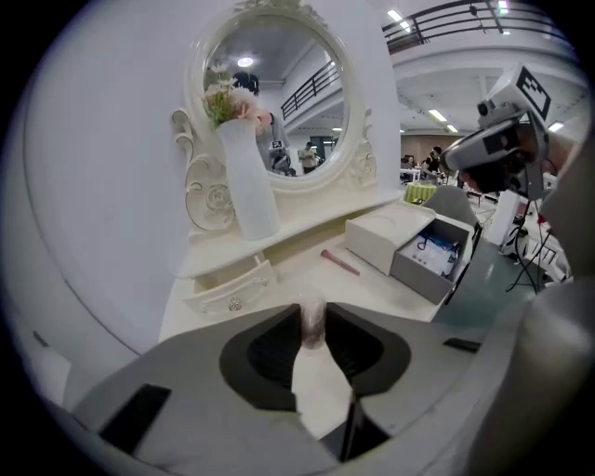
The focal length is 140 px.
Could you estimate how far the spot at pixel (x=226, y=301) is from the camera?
about 21.3 cm

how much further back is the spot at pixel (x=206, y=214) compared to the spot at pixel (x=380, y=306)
about 9.2 cm

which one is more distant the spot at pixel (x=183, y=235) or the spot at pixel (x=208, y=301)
the spot at pixel (x=183, y=235)

